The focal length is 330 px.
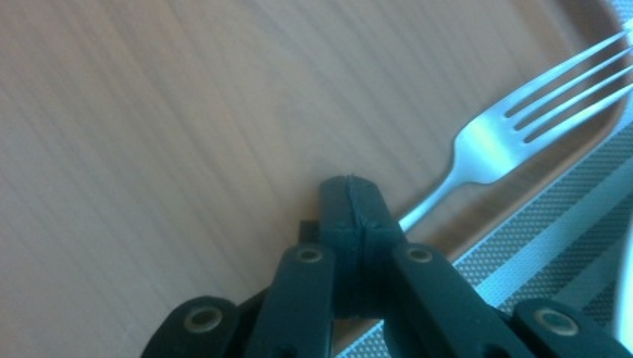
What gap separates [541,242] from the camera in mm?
128

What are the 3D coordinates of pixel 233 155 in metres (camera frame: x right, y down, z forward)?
(-0.029, -0.008, 0.115)

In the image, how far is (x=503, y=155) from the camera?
0.409 feet

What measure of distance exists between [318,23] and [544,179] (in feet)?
0.35

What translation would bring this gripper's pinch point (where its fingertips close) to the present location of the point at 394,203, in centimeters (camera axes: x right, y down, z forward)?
(2.1, 0.3, 0.9)

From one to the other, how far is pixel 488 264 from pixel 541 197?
0.03 m

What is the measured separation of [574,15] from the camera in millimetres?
124

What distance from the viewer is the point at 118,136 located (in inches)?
4.35

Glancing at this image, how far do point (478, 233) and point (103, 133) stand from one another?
5.53 inches

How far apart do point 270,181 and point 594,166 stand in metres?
0.13

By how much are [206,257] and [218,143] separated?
0.04 m

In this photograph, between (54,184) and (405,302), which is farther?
(54,184)

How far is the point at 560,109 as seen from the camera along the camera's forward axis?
125mm

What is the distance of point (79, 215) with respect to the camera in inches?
4.27

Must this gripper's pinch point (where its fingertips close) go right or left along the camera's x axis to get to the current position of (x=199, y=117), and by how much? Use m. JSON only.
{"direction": "left", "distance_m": 0.050}

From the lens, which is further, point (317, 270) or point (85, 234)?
point (85, 234)

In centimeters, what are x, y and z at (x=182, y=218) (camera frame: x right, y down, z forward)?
(-4.6, 1.4, 11.3)

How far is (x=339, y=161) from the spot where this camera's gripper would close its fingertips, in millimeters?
13

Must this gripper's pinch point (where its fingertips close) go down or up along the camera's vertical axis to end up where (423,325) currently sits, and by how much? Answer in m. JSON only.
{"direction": "down", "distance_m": 0.019}

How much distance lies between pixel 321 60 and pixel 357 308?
8.5cm

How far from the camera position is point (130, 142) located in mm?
111

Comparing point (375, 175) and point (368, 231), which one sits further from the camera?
point (375, 175)

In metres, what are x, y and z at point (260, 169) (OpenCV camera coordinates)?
(-0.020, -0.003, 0.116)

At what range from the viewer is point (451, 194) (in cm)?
12.4

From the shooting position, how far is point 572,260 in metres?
0.13
